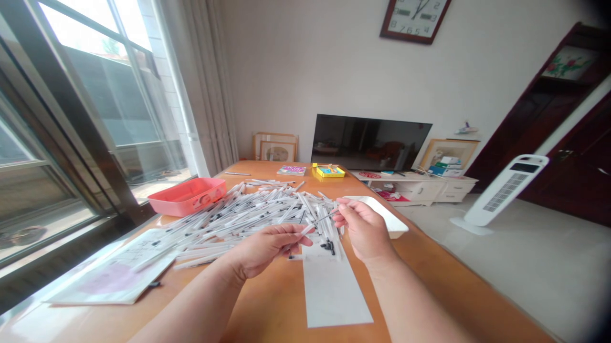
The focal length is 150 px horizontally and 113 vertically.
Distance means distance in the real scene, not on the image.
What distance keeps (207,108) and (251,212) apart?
100.8 cm

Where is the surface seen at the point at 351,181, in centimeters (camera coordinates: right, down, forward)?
(26.6, 4.1, 89.9)

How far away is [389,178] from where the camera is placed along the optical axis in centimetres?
182.0

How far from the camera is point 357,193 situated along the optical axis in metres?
0.719

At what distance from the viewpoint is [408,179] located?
191.3 cm

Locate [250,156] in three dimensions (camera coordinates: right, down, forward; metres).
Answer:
(-0.675, -0.306, 1.817)

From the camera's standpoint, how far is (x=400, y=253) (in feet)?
1.207

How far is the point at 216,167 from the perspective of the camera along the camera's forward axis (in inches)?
46.91

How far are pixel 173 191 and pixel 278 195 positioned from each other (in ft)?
1.209

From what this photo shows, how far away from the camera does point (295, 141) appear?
1768 mm

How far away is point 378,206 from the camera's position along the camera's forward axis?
1.674 feet

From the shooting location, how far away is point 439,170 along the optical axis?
7.045 ft

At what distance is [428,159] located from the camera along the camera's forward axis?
2.184 meters

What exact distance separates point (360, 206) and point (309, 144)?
4.877 feet

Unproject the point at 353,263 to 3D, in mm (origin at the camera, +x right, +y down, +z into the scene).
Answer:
(102, 255, 334)
